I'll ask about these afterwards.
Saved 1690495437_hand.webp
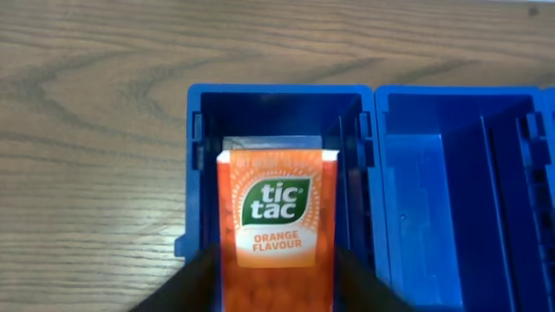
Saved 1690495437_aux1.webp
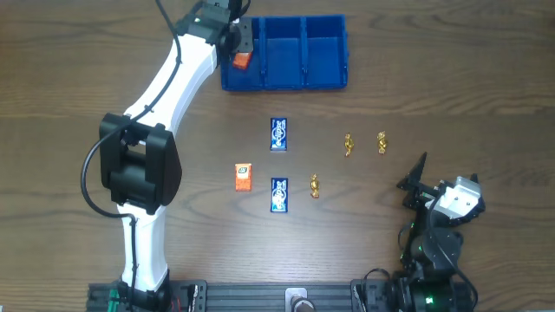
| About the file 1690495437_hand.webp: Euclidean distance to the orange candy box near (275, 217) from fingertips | 0.021 metres |
